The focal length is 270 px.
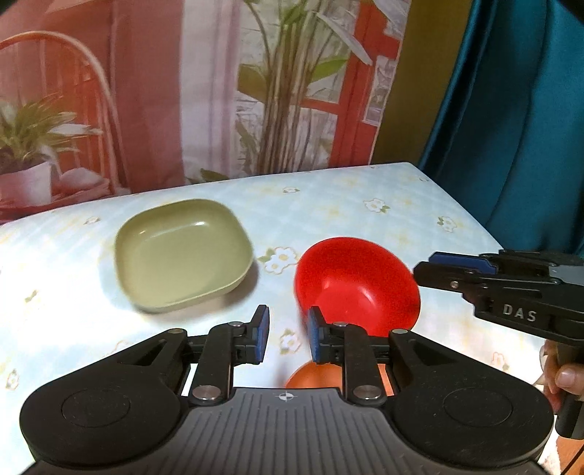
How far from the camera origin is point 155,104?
1.189ft

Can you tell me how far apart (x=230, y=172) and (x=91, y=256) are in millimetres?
305

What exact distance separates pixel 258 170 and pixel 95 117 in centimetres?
32.9

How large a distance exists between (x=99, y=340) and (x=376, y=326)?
0.28m

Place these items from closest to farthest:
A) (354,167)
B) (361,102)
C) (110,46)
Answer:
(110,46), (361,102), (354,167)

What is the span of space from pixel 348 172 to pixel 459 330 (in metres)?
0.35

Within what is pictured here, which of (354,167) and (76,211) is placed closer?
(76,211)

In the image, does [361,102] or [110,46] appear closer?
[110,46]

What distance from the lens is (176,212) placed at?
0.32 m

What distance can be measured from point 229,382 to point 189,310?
0.21 m

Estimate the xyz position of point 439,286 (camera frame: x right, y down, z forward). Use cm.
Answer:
(11.5, 3.0, 18.0)

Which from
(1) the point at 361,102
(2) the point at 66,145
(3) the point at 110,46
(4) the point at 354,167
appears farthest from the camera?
(4) the point at 354,167

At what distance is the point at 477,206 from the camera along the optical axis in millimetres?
459

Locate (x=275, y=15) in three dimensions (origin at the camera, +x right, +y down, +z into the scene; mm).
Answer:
(-17, -358, 311)

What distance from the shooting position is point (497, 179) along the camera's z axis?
0.40 metres

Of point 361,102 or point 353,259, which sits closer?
point 353,259

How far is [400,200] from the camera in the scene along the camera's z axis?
45.1 cm

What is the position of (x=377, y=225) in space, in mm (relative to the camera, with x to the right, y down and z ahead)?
(135, -30, 389)

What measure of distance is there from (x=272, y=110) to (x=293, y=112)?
0.132 feet

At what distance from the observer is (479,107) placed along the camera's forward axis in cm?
42.4

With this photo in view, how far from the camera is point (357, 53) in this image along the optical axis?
15.37 inches

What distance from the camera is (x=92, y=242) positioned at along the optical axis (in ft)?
0.97

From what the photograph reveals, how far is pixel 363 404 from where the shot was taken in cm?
5.5
